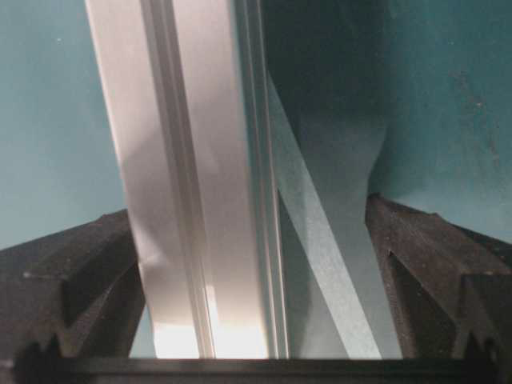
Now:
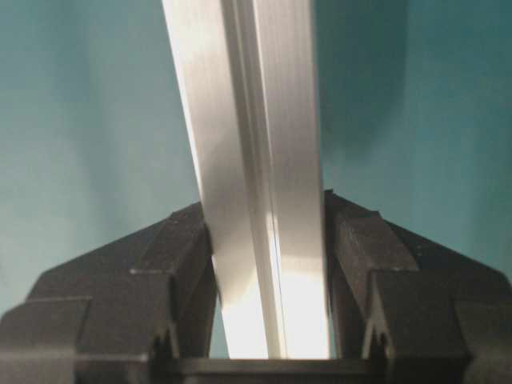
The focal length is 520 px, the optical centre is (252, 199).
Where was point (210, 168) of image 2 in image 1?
moved
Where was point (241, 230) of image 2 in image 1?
moved
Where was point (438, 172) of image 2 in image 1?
out of view
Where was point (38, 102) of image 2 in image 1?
[42, 212]
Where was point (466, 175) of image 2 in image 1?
out of view
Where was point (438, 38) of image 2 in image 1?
out of view
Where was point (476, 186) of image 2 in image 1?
out of view
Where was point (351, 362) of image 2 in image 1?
on the gripper
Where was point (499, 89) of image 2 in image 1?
out of view
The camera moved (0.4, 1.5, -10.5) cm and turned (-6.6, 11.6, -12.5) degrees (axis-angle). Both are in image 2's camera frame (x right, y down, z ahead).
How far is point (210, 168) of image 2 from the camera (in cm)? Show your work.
Same point in image 1: it moved, so can't triangulate
Estimated depth ≈ 11.8 cm
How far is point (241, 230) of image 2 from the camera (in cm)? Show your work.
Same point in image 1: it moved, so can't triangulate
Estimated depth ≈ 12.4 cm
